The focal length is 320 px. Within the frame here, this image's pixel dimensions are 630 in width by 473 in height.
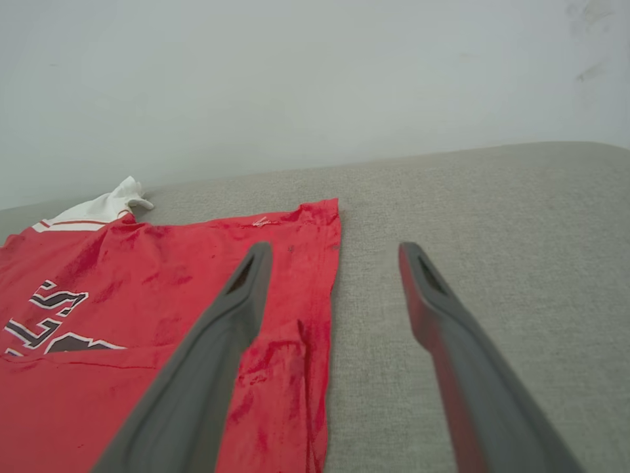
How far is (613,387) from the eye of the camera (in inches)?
6.42

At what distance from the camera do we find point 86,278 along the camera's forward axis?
0.30 meters

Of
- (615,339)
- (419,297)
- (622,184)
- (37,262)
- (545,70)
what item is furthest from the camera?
(545,70)

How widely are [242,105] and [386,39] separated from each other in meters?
0.25

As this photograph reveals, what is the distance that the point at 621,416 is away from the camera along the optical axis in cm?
15.3

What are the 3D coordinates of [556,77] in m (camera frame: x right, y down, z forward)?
(0.373, -0.247, 0.463)

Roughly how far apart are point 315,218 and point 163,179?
0.46 meters

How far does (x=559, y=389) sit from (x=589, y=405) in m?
0.01

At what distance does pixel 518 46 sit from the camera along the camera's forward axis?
44.4cm

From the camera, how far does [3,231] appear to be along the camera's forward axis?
0.45 m

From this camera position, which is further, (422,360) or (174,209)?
(174,209)

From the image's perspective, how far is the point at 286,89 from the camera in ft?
1.69

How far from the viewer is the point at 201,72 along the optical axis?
510 millimetres

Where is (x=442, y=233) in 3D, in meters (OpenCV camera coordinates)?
(0.109, -0.003, 0.269)

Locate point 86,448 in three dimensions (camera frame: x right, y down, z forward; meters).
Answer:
(-0.136, 0.126, 0.190)

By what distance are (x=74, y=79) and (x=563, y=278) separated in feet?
2.35

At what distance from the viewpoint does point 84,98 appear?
55.1 cm

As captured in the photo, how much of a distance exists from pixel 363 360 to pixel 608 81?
0.59 meters

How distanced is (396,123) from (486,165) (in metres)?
0.22

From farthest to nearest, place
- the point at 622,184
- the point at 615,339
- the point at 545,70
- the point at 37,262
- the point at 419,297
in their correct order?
1. the point at 545,70
2. the point at 37,262
3. the point at 622,184
4. the point at 615,339
5. the point at 419,297

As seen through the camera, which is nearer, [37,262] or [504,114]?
[37,262]

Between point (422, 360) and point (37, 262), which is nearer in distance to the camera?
point (422, 360)

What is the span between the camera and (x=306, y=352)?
0.20m
